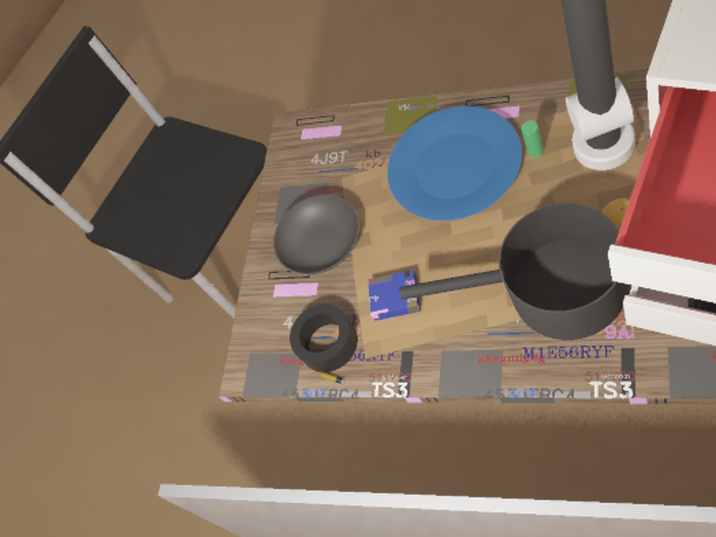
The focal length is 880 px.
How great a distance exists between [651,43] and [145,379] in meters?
1.886

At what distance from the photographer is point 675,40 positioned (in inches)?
43.85

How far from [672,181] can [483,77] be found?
5.996 ft

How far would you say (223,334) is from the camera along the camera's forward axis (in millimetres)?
2727

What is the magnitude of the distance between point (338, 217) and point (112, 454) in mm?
1341

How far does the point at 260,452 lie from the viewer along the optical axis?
2495 mm

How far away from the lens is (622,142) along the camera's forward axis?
1.564 metres

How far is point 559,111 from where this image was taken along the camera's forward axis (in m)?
1.683

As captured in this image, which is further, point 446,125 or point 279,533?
point 446,125

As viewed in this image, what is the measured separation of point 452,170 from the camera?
5.552 feet

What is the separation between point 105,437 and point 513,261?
1.655m

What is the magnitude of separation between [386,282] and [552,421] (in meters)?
0.892

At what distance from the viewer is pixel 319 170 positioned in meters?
1.805

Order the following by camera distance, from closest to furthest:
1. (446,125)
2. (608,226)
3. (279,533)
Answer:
1. (608,226)
2. (279,533)
3. (446,125)

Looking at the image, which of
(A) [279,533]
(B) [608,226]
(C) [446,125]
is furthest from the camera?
(C) [446,125]

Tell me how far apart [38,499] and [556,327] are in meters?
1.888

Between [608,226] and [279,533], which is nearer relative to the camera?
[608,226]

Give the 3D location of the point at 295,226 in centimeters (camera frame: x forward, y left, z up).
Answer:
(173.6, 12.3, 8.4)

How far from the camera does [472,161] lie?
168.7 cm

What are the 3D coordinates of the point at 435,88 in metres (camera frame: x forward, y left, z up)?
(2.916, -0.256, 0.599)

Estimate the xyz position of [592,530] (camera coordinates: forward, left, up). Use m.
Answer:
(1.292, -0.344, -0.386)

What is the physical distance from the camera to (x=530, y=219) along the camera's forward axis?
4.842 ft
